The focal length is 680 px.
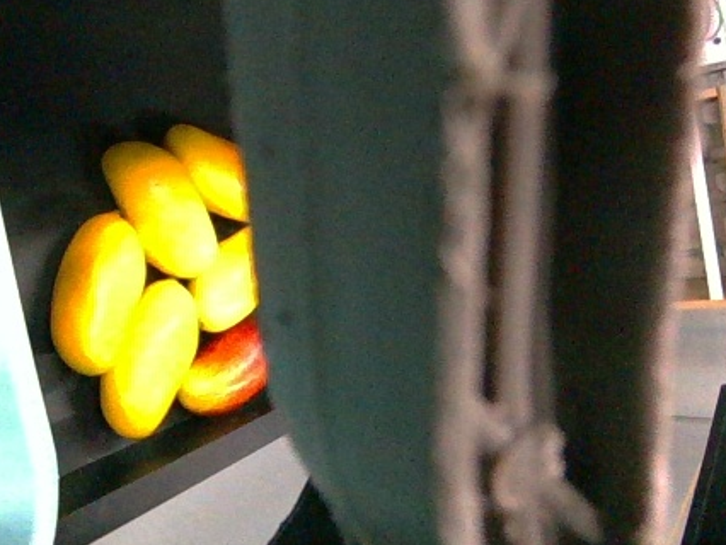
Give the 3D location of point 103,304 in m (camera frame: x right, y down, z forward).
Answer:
(-0.160, 0.019, 0.414)

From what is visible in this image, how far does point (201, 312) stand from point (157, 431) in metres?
0.085

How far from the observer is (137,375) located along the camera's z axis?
1.399 ft

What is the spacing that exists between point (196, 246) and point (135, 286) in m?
0.050

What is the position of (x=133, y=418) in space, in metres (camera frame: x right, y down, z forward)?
(-0.144, 0.091, 0.427)

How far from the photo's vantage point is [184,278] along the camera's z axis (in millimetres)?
466

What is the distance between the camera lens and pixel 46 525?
0.698ft

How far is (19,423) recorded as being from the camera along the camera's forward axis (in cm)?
20.5

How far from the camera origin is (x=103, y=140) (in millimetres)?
459

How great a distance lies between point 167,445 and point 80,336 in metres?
0.107

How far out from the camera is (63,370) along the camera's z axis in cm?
42.0

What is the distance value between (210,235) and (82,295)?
0.096m

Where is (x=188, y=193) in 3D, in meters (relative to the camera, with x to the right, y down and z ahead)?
(-0.120, -0.055, 0.462)

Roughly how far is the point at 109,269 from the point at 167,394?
0.090 metres

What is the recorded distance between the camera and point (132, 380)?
425 mm

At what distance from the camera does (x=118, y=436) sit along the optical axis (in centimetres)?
44.1

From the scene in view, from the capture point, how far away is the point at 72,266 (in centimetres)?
41.5
